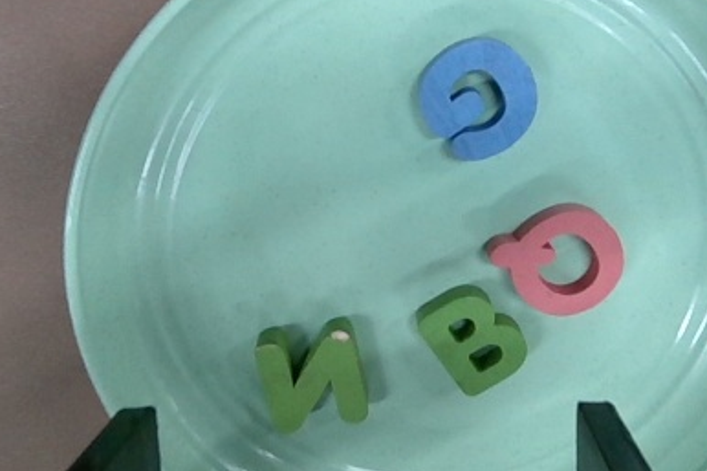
What left-right shift would put the TCP in line with the green letter located at (x=473, y=339), in inches?
Around 1.1 inches to the right.
Operator question: how far should I jog the arm left/right and up/down to center on the green plate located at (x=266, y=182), in inches?
Roughly 1.2 inches to the left and 1.9 inches up.
What's the z-distance of the green plate from the camera, in inches?
Maybe 7.8 inches.
After going 3.5 inches forward, am I still short of the green letter located at (x=473, y=339)?
nope
